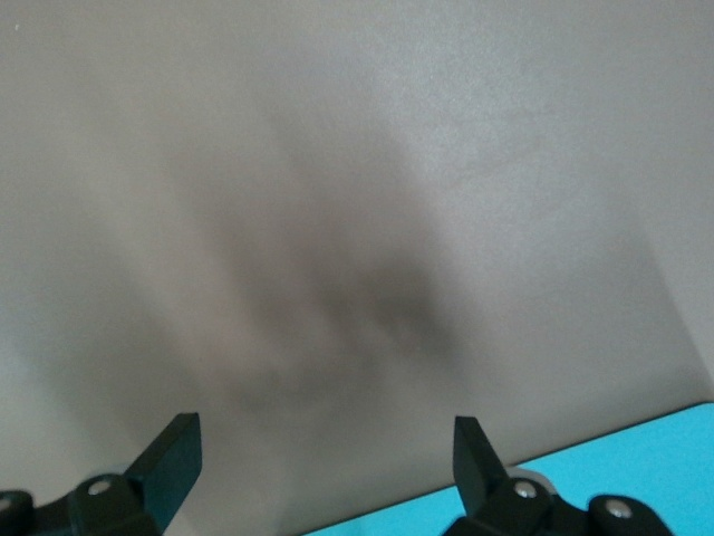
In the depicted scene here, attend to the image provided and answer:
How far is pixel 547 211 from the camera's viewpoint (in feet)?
0.745

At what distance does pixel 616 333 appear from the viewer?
0.784 feet

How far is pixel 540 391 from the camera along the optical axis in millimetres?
251

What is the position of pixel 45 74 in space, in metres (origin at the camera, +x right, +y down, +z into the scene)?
(-0.171, -0.106, 0.232)

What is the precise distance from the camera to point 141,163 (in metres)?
0.239

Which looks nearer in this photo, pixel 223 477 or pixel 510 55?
pixel 510 55

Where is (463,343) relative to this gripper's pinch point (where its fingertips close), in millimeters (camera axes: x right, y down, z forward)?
(70, -18, 84)

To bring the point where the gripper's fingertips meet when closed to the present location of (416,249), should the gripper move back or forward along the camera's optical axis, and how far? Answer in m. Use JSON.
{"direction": "forward", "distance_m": 0.074}

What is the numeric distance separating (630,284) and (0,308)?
1.224 feet

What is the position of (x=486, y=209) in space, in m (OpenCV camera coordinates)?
(0.068, -0.032, 0.230)

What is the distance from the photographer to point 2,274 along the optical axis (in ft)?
0.857

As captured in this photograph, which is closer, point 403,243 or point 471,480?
point 471,480

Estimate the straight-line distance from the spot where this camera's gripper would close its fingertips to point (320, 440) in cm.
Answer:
11.7

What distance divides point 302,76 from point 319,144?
35 millimetres

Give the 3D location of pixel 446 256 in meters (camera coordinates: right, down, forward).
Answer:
(0.048, -0.007, 0.237)

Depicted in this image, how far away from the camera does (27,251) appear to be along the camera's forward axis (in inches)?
10.11

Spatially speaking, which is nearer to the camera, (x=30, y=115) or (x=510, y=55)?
(x=510, y=55)

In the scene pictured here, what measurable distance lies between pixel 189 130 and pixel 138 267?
86 mm

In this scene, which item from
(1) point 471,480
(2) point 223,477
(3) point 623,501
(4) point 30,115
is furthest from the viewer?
(2) point 223,477

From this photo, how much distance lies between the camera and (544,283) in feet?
0.774

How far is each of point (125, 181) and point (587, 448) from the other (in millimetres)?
309

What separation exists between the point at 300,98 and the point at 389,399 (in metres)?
0.177

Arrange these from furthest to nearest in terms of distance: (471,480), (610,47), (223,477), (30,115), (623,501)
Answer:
(223,477), (30,115), (610,47), (471,480), (623,501)

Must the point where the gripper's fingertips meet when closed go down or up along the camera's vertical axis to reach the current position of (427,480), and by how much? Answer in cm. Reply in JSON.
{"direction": "down", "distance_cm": 7.3}

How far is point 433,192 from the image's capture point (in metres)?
0.230

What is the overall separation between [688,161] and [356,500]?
10.70 inches

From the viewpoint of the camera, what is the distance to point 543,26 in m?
0.207
